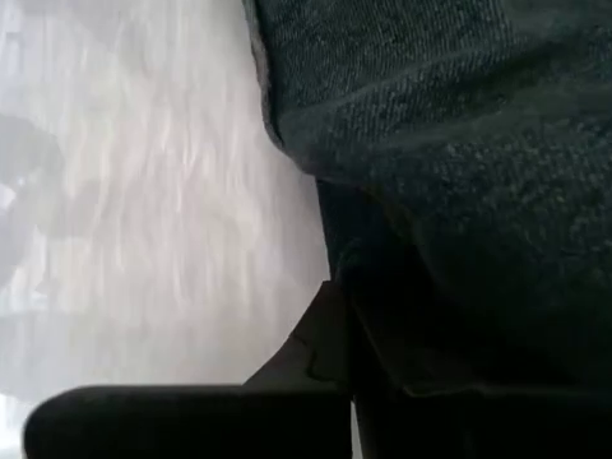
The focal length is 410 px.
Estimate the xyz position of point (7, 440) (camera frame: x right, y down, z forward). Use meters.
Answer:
(-0.101, 0.071, 0.137)

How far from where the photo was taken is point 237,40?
162 millimetres

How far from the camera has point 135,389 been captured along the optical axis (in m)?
0.035

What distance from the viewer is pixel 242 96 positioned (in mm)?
155

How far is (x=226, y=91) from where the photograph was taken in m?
0.157

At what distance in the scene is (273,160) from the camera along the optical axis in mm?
145

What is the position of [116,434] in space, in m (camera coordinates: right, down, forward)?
(-0.016, 0.018, 0.035)

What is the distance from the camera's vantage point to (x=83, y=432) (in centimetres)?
3.5

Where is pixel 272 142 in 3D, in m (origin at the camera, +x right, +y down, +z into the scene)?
(-0.012, -0.031, 0.147)

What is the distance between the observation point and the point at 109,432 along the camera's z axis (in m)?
0.035

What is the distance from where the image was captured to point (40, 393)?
0.137 m

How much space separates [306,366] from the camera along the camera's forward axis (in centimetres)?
6.2
